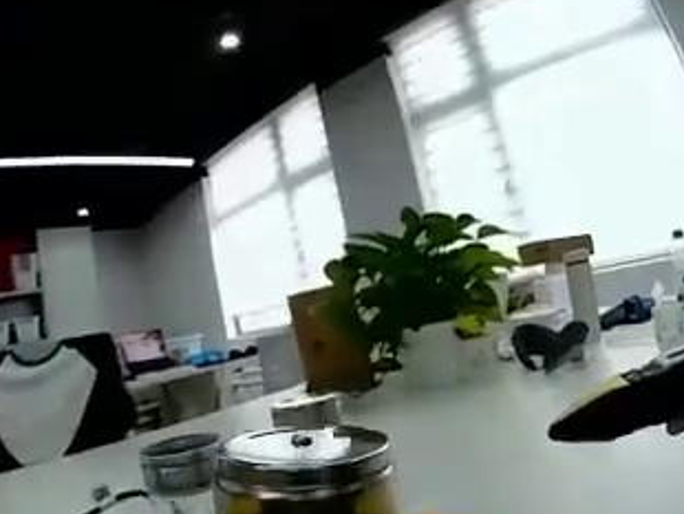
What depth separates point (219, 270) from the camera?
4.364 m

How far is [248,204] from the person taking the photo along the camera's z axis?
13.108 feet

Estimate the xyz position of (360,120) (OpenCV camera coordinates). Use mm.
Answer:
(133, -933, 3066)

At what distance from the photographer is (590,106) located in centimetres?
208.7

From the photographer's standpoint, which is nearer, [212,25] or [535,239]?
[535,239]

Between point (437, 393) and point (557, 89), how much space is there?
6.739 ft

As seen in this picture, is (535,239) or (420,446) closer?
(420,446)

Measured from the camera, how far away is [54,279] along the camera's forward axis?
4320mm

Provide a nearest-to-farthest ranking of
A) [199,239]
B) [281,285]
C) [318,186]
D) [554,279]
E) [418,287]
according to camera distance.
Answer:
1. [418,287]
2. [554,279]
3. [318,186]
4. [281,285]
5. [199,239]

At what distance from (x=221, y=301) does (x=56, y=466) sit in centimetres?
370.5

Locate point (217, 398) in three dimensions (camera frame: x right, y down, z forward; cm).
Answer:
(-83.9, 94.0, 293.9)

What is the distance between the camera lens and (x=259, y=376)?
8.995ft

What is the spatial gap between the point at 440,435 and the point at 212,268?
4.078 meters

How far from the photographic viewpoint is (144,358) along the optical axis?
2992 mm

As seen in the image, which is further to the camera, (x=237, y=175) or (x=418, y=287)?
(x=237, y=175)

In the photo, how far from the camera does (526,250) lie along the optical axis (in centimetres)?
175.2

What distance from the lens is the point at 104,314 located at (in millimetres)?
4624

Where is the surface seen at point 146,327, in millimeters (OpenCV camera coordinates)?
(-2255, 777, 4985)

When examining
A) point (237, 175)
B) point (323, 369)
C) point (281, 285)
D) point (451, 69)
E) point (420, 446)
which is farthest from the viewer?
point (237, 175)

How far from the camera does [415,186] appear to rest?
2794mm

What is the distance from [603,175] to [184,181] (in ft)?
13.051

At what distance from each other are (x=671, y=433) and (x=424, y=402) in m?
0.631

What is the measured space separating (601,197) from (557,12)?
1066 mm
